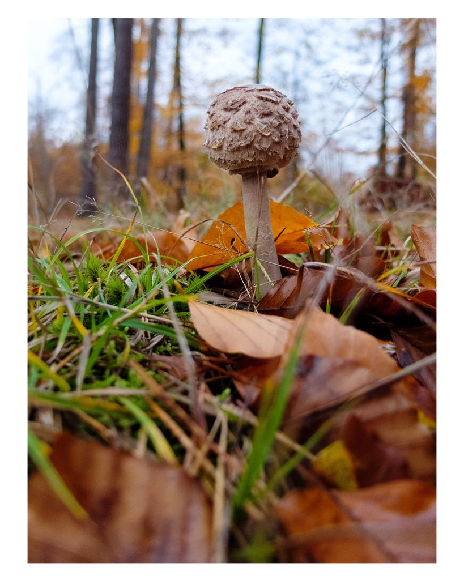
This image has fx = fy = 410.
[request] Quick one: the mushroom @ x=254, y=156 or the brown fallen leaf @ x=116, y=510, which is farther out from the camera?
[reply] The mushroom is the farther one.
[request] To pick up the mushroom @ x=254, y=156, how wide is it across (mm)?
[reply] 56 millimeters or so.
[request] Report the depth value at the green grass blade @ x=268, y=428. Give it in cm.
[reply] About 13.9 centimeters.
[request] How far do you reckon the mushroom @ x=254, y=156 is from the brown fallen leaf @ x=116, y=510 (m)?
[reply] ~0.219 meters
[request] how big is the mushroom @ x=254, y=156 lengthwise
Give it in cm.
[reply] About 14.0 centimeters.
